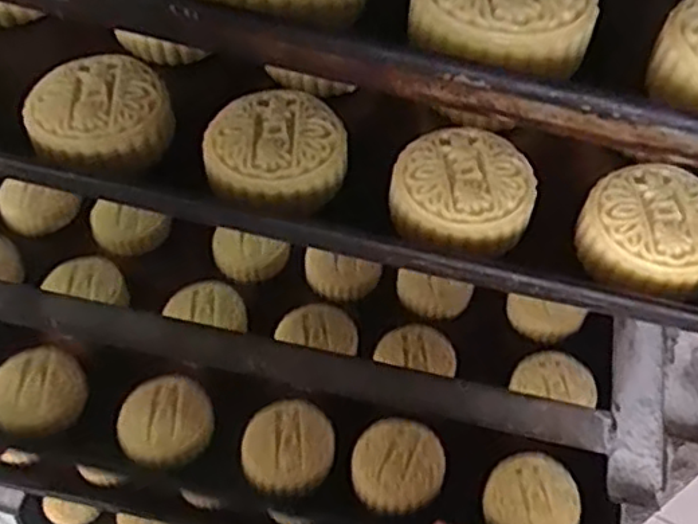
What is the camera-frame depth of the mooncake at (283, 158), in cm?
36.8
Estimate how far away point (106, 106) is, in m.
0.362
